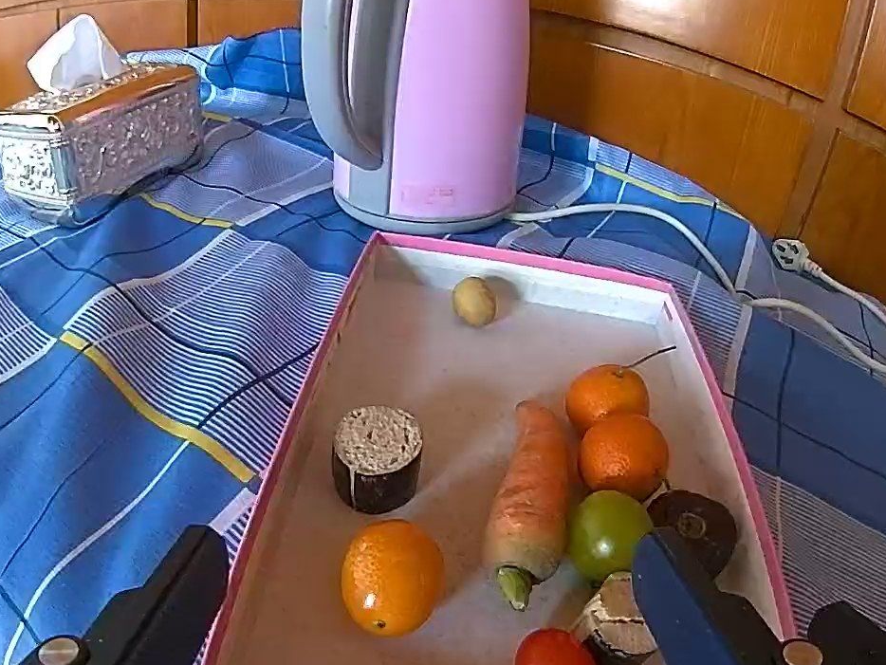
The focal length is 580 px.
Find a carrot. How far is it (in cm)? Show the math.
Location: (526, 524)
Edge pixels: (495, 498), (566, 516)
Apparent size = sqrt((566 - 495)**2 + (516 - 498)**2) = 73 px
Physical size ~ 2.6 cm
Depth = focal length * physical size / apparent size = 580 * 2.6 / 73 = 20.7 cm
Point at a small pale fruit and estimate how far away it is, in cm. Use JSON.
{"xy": [472, 297], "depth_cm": 30.8}
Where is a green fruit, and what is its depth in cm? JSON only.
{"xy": [610, 524], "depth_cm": 18.7}
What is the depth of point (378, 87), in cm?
33.4
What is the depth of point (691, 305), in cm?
35.7
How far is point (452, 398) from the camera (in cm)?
27.2
